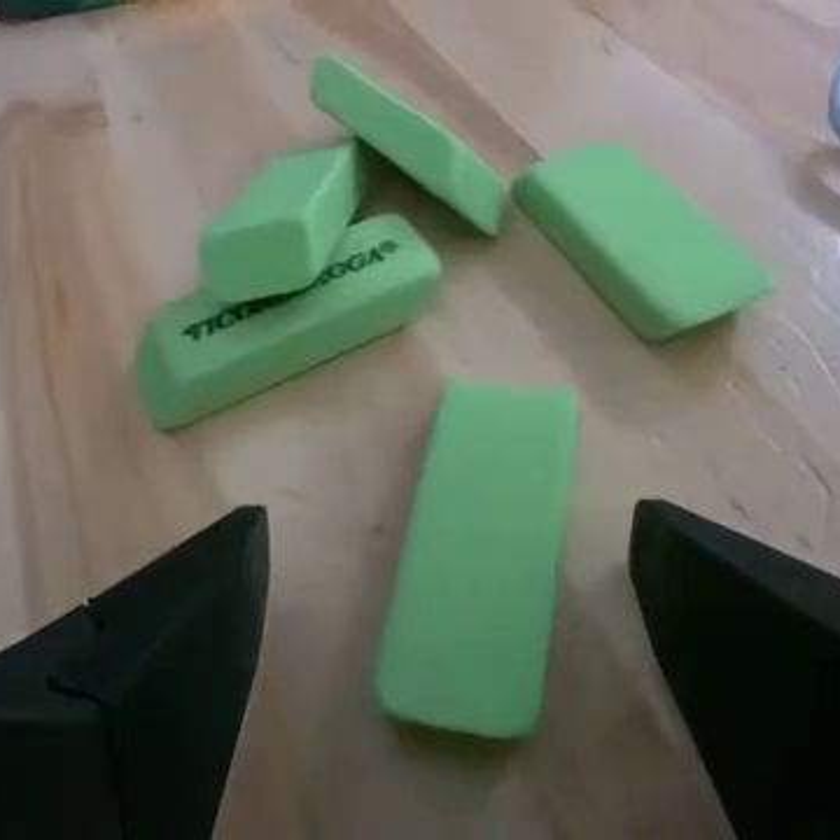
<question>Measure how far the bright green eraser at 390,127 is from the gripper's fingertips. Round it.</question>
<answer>I'd put it at 0.09m.</answer>
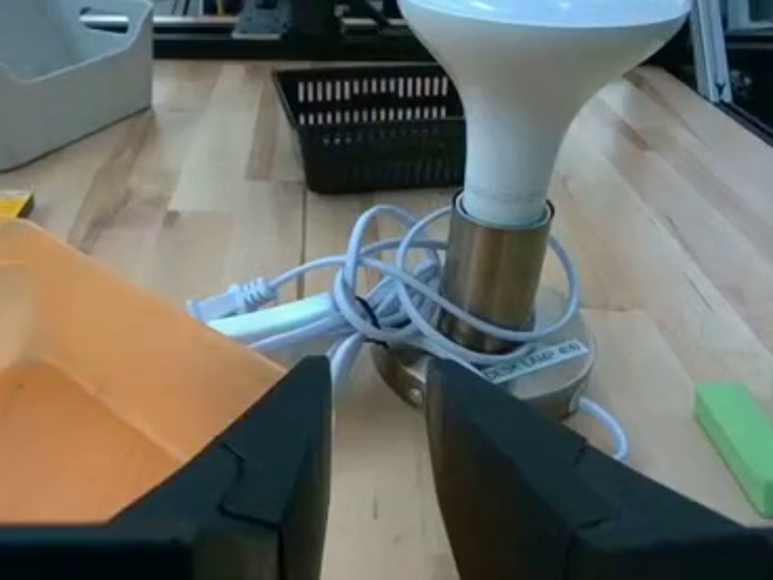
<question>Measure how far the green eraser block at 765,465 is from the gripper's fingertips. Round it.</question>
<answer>I'd put it at 0.24m.</answer>
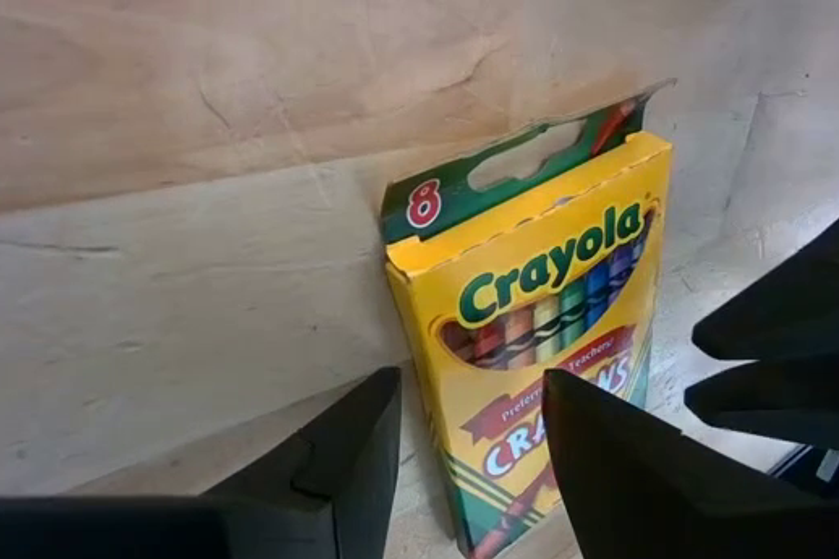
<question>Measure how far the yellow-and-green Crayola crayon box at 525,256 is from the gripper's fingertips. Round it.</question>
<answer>I'd put it at 0.03m.</answer>
